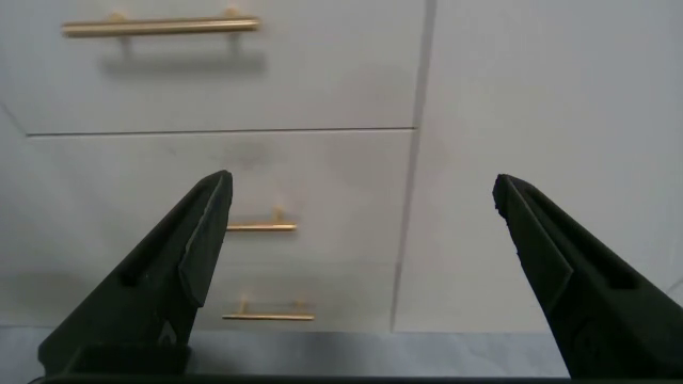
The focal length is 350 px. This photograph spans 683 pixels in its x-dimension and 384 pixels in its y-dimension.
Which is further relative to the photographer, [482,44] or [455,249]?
[455,249]

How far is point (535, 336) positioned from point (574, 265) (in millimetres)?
731

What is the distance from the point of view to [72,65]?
0.29 metres

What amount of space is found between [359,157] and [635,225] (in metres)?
0.38

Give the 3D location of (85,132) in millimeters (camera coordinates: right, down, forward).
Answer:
(-253, -59, 343)

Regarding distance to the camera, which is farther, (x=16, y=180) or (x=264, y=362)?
(x=264, y=362)

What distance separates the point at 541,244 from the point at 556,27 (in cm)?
24.4

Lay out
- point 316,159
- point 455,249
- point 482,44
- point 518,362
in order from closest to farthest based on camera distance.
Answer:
point 482,44, point 316,159, point 455,249, point 518,362

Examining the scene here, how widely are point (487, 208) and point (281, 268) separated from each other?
0.30 meters

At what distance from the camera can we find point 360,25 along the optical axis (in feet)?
0.88

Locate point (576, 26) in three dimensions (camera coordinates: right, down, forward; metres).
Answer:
(0.182, -0.127, 0.262)

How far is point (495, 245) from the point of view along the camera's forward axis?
477 millimetres

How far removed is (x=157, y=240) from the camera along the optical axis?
8.9cm

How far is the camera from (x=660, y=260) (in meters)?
0.50

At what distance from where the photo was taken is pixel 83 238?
47.4cm

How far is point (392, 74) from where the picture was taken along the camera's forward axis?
0.30 metres

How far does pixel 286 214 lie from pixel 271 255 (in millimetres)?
97

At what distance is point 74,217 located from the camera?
1.442 ft

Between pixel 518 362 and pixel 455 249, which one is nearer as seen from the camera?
pixel 455 249

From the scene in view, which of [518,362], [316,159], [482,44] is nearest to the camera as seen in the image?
[482,44]

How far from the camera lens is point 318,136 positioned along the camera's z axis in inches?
13.55

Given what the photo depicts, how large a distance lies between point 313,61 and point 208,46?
8.5 centimetres

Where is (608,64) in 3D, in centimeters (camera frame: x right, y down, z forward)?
(22.4, -10.6, 28.5)
